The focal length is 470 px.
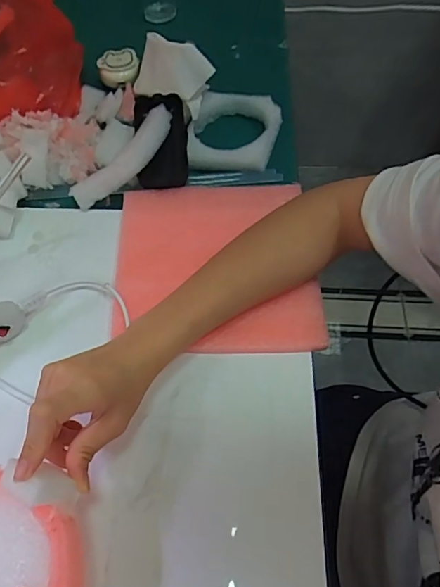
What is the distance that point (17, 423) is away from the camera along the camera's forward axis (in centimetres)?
34.5

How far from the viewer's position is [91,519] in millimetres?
315

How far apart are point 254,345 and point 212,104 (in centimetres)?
30.0

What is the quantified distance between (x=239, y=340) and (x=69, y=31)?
1.240 ft

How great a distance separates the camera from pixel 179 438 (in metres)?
0.35

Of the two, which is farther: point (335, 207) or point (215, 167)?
point (215, 167)

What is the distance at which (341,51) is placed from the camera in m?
1.20

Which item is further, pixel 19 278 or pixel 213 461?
pixel 19 278

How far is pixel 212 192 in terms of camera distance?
46.4 centimetres

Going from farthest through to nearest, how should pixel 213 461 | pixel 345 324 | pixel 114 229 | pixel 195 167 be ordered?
1. pixel 345 324
2. pixel 195 167
3. pixel 114 229
4. pixel 213 461

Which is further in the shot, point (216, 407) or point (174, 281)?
point (174, 281)

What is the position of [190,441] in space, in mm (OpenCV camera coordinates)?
(-23, 112, 349)

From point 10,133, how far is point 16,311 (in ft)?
0.65

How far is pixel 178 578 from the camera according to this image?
0.30 metres

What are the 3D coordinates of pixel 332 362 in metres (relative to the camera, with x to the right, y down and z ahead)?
(0.280, 0.177, 1.222)

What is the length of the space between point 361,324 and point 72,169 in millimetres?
957

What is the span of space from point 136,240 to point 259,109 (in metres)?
0.22

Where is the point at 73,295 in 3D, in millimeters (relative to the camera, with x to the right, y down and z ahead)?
(-133, 3, 410)

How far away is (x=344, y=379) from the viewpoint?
47.49 inches

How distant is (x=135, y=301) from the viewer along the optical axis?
0.40 meters

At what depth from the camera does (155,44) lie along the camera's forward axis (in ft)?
1.66

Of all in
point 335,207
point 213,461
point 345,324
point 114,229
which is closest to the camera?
point 213,461

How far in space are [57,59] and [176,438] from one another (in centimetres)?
40.8
